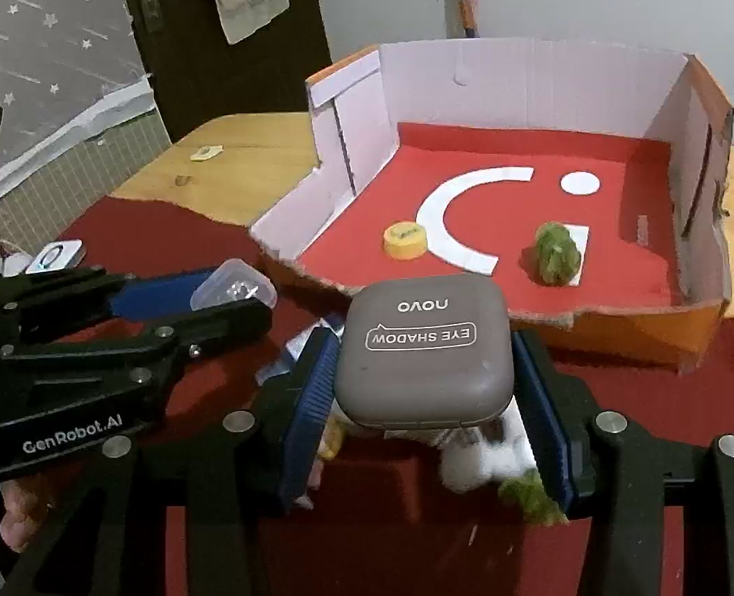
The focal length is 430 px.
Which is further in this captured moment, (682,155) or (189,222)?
(189,222)

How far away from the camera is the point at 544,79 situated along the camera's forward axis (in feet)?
0.964

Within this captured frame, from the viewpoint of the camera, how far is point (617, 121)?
11.05 inches

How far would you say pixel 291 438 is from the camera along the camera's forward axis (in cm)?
8.1

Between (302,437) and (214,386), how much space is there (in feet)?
0.605

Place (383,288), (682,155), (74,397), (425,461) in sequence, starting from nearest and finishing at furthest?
(74,397) → (383,288) → (425,461) → (682,155)

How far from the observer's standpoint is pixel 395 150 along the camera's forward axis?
0.404m

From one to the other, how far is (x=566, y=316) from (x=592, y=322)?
0.048ft

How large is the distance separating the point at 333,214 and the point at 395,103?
0.129 metres

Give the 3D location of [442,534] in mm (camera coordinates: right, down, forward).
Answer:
(29, 103, 163)

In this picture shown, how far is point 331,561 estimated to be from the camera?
0.540 feet

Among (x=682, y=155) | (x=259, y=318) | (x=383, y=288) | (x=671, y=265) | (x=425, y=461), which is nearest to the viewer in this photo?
(x=383, y=288)

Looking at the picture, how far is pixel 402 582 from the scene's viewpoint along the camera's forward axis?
0.152m

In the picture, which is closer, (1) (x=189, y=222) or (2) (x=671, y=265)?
(2) (x=671, y=265)

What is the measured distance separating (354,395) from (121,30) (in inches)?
50.69

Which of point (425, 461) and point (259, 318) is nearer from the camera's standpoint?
point (259, 318)

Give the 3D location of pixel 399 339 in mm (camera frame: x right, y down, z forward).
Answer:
(8, 11, 113)

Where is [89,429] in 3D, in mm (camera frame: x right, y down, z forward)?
(-72, 37, 91)

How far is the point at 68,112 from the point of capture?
841 millimetres

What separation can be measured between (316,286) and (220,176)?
302 mm

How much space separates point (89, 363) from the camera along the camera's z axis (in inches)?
4.33

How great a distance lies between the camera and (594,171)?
0.307m

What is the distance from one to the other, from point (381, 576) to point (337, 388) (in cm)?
10.7
